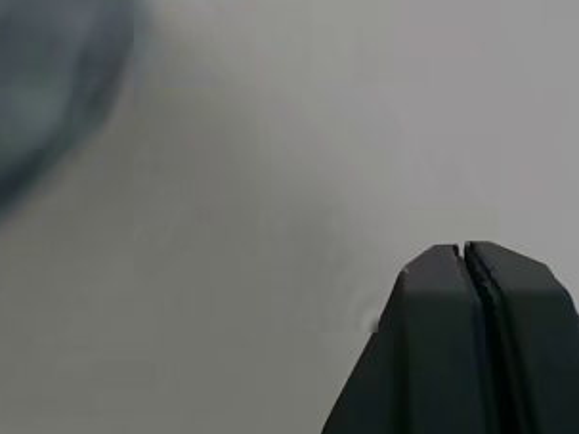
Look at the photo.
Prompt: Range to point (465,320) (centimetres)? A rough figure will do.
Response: 7 centimetres

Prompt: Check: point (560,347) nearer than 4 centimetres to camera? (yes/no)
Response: no

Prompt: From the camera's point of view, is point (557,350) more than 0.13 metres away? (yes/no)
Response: no

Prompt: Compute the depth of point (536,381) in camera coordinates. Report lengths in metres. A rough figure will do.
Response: 0.06 metres

